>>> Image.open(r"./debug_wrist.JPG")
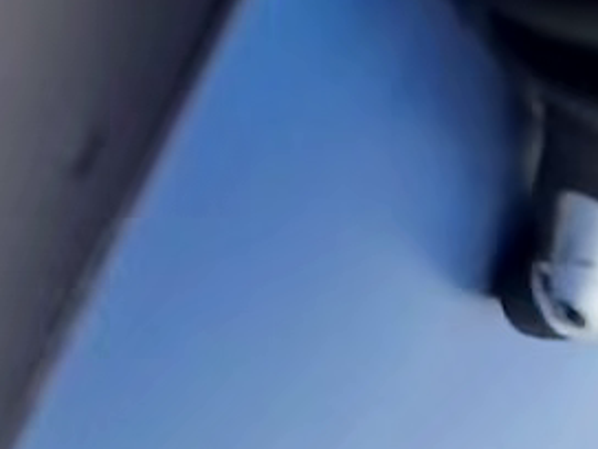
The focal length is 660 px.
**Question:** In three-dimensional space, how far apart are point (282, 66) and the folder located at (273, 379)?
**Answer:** 3.5 centimetres

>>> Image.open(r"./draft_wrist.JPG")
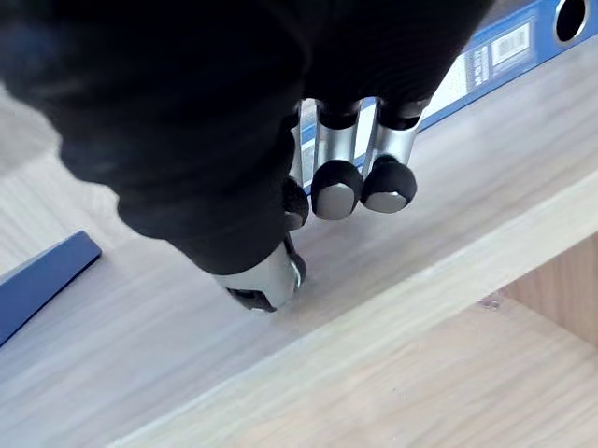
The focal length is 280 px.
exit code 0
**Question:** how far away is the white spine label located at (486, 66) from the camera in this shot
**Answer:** 21.3 centimetres

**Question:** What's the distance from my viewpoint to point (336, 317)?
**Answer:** 10.7 centimetres

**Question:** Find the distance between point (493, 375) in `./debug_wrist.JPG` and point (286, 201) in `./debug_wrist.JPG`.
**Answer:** 5.4 centimetres

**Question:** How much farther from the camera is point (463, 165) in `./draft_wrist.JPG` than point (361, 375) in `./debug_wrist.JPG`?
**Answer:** 7.3 centimetres

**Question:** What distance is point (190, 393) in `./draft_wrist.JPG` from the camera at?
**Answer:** 11.1 centimetres

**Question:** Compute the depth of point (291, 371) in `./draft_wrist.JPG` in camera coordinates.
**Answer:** 10.9 centimetres

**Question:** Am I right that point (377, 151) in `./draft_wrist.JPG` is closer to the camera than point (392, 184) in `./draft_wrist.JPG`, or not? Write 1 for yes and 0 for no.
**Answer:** 0

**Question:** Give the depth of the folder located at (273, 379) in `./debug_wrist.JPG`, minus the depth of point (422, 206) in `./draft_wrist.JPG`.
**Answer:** -6.5 centimetres

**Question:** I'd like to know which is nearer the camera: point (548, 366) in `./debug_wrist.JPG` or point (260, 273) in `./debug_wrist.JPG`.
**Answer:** Point (260, 273) in `./debug_wrist.JPG`

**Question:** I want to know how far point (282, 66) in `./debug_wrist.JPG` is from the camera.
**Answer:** 5.7 centimetres

